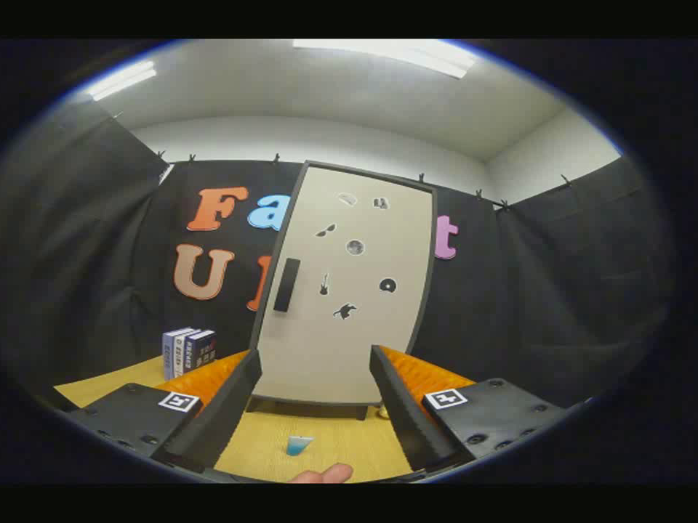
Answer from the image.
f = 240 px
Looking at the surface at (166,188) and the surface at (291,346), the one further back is the surface at (166,188).
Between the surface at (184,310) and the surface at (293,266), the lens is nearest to the surface at (293,266).
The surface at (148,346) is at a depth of 81.6 cm.
